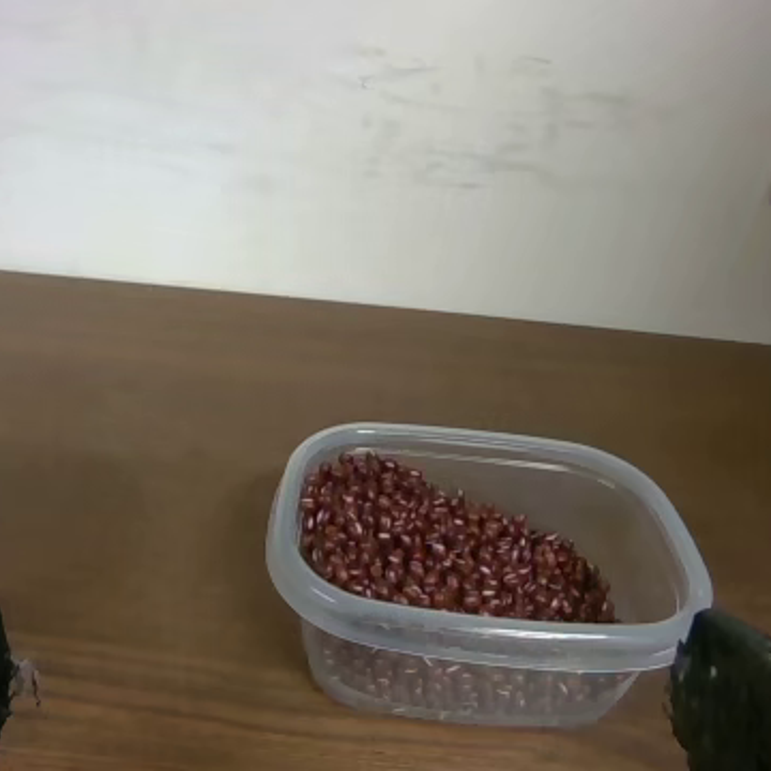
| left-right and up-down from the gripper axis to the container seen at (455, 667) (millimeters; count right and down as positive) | 36, 120 |
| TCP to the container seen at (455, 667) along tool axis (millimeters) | 108 |
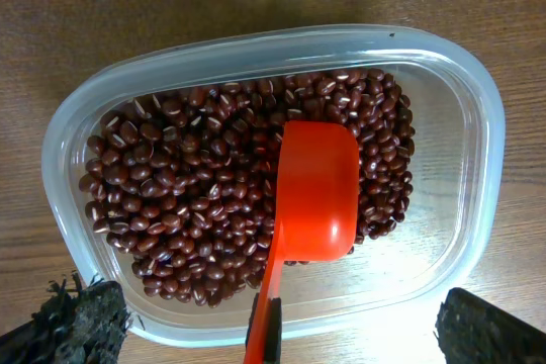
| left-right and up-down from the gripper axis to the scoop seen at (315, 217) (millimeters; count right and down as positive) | 10, -9 |
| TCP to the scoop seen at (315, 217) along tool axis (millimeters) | 32 |
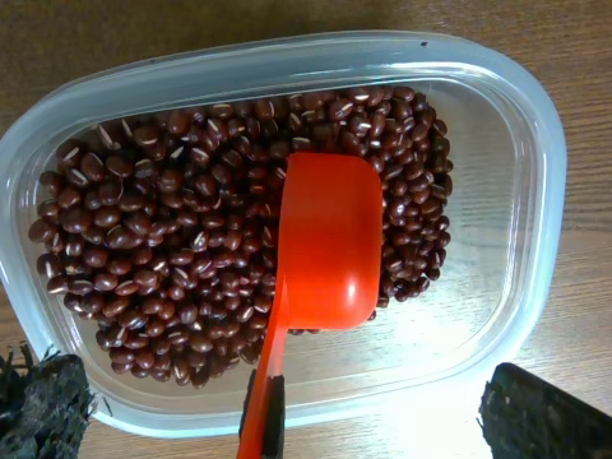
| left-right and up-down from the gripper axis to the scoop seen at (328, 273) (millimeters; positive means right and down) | 10, -9 |
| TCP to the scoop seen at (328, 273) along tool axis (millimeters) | 32 |
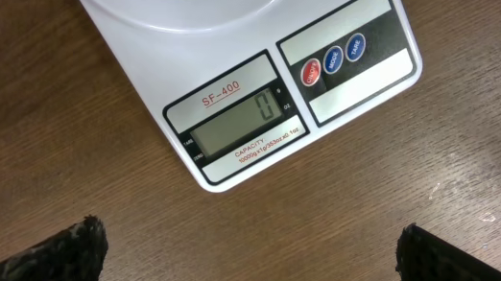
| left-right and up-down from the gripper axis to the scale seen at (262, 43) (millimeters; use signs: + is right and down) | 3, -40 |
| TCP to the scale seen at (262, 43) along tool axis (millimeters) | 103 |
